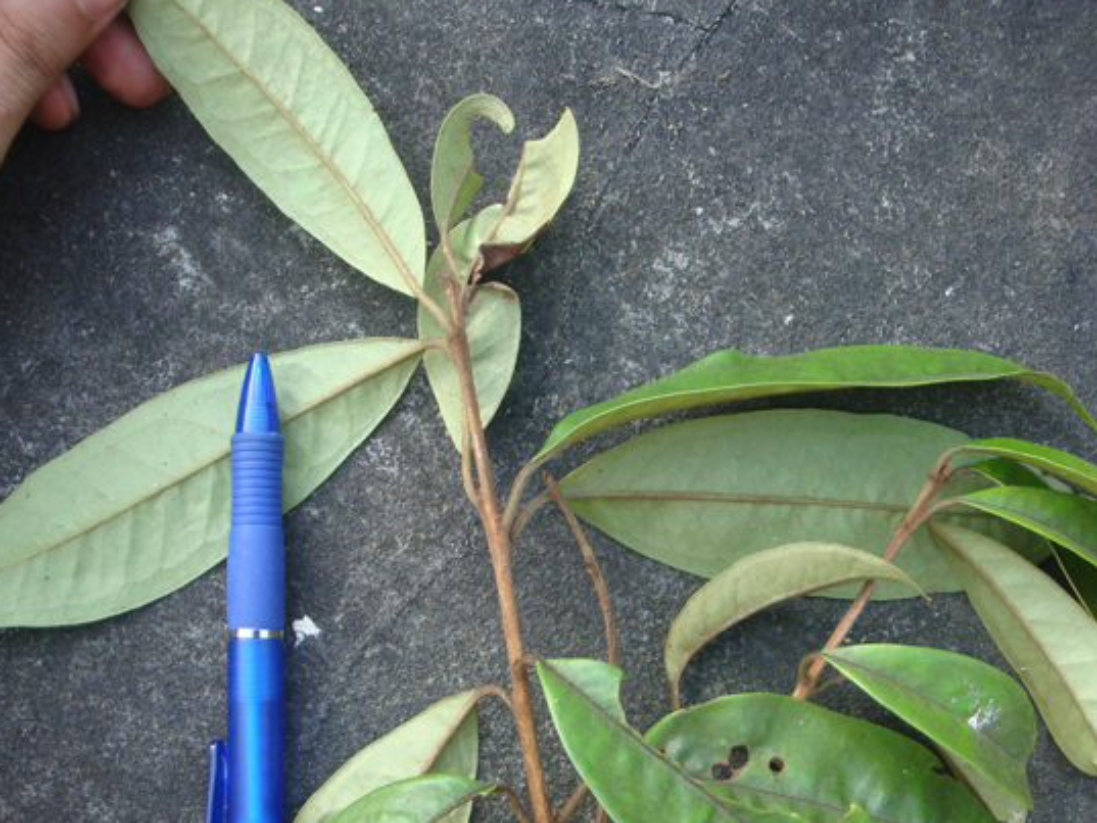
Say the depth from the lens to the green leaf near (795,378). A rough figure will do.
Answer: 24 centimetres
